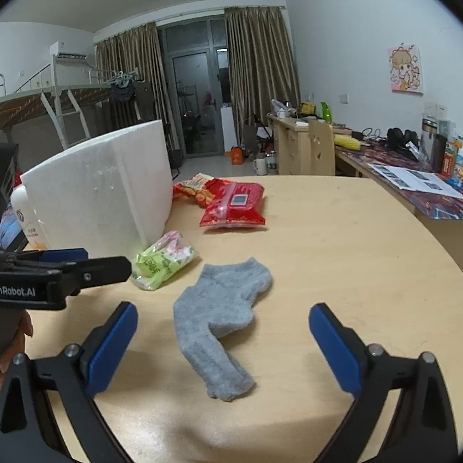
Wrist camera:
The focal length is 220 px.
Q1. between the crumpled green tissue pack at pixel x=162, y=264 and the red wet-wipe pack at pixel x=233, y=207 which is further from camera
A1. Of the crumpled green tissue pack at pixel x=162, y=264 and the red wet-wipe pack at pixel x=233, y=207, the one with the larger depth is the red wet-wipe pack.

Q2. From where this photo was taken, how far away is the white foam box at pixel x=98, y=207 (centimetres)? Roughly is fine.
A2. The distance between the lens and the white foam box at pixel x=98, y=207 is 22 centimetres.

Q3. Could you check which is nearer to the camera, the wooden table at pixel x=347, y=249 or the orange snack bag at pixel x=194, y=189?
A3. Looking at the wooden table at pixel x=347, y=249 and the orange snack bag at pixel x=194, y=189, what sits nearer the lens is the wooden table.

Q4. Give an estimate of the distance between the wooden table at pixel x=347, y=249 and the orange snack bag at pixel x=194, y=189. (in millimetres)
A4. The straight-line distance between the wooden table at pixel x=347, y=249 and the orange snack bag at pixel x=194, y=189 is 275 millimetres.

